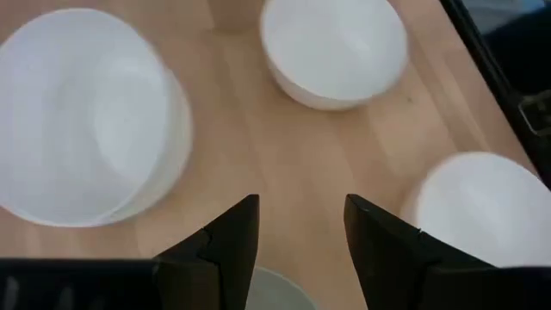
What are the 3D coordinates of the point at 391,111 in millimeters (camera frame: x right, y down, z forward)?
(141, -58, 346)

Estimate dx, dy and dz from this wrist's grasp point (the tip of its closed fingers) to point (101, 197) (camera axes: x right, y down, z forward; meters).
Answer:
(-0.156, 0.014, 0.119)

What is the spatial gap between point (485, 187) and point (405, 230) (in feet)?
1.022

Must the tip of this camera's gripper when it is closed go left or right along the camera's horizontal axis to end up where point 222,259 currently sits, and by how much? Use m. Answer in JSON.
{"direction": "left", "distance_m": 0.022}

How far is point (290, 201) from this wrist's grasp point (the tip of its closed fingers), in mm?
191

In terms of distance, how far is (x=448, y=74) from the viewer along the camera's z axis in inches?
14.73

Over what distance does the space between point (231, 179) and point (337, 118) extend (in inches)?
5.67

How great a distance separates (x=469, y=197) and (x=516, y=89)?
0.175 meters

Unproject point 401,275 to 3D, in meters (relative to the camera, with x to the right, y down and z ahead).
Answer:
(0.029, 0.028, 0.066)

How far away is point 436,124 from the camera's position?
35.0cm

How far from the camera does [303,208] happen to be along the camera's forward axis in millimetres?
299

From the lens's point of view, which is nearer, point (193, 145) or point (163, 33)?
point (193, 145)

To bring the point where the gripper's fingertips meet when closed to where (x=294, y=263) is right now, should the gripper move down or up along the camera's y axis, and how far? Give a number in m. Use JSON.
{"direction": "down", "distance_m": 0.087}

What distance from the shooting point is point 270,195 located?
29.8 centimetres

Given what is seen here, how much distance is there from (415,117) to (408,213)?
0.127 meters

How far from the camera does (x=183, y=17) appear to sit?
0.345 meters

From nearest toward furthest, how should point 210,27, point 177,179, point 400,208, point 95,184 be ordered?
1. point 95,184
2. point 177,179
3. point 400,208
4. point 210,27

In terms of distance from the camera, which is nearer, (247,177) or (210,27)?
(247,177)

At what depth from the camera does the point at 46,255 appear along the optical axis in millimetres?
255

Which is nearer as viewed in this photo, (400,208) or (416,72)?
(400,208)

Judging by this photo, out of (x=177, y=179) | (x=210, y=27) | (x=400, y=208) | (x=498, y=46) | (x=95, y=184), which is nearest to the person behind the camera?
(x=95, y=184)

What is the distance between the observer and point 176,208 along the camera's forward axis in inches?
11.08

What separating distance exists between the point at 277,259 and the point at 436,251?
235 millimetres

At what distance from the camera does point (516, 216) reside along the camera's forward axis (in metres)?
0.307

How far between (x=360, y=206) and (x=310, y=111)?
250 mm

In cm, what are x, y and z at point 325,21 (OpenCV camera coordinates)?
(6.0, -17.0, 34.7)

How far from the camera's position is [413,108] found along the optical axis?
0.352m
